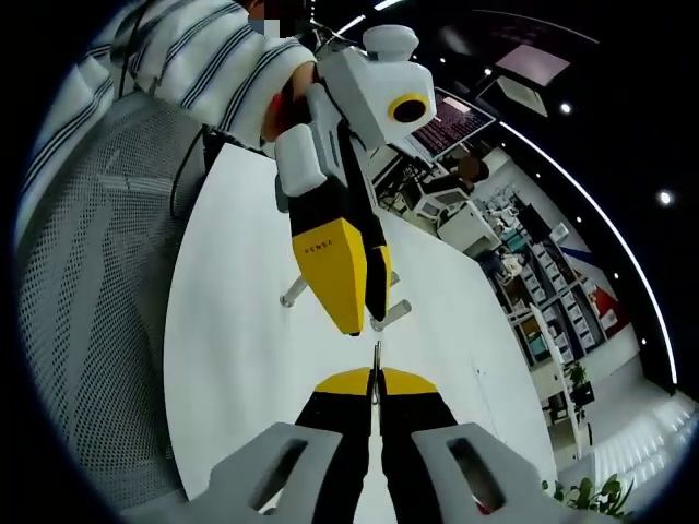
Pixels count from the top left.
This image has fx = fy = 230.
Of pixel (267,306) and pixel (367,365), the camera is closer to pixel (267,306).
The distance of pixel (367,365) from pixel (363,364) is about 0.8 cm.
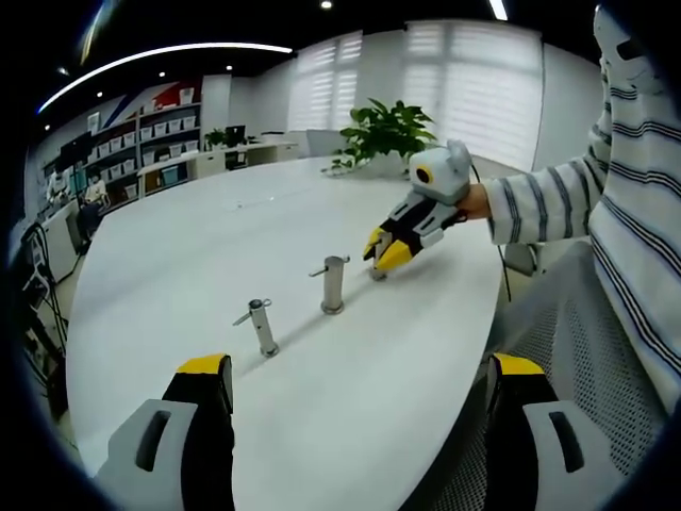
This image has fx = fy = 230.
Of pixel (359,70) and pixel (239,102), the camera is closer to pixel (359,70).
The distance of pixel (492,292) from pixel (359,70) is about 335.2 cm.
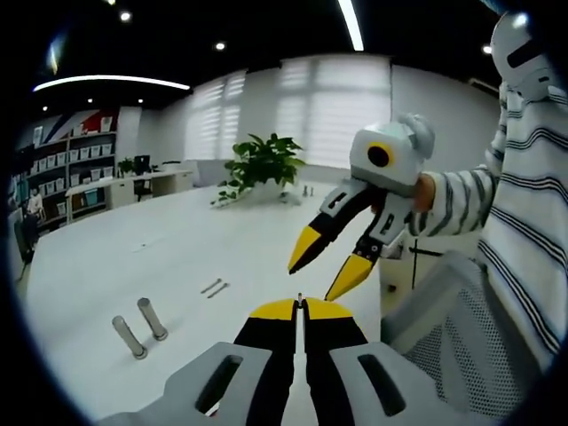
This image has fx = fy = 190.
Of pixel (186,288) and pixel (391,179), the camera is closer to pixel (391,179).
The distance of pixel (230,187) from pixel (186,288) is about 71.3 cm.
